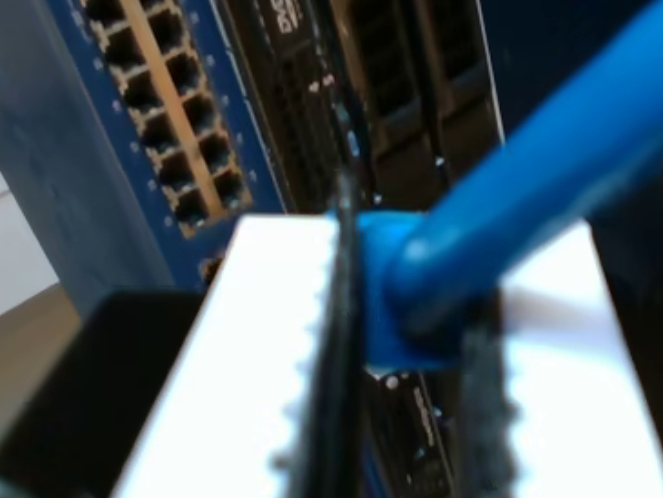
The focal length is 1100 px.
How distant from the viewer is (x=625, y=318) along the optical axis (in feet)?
0.30

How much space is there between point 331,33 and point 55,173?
13.4cm

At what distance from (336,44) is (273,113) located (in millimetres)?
30

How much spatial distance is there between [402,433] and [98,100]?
198mm

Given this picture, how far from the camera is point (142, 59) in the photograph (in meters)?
0.33

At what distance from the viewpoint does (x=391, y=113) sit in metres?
0.38

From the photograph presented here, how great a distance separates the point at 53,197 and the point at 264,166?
0.13 meters

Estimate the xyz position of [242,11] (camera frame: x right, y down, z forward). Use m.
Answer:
(-0.026, -0.071, 0.335)

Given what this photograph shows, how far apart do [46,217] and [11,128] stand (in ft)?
0.18

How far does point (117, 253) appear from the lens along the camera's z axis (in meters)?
0.41

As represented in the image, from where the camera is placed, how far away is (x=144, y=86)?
33.4cm

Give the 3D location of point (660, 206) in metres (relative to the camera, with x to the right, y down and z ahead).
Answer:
(0.154, -0.020, 0.508)

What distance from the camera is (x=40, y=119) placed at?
40.0 centimetres

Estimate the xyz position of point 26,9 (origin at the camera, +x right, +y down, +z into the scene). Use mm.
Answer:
(-88, -70, 336)

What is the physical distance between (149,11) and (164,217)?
6.7cm

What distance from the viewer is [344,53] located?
1.169 feet

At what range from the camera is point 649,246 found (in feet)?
1.71

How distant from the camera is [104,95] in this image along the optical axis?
0.33 metres
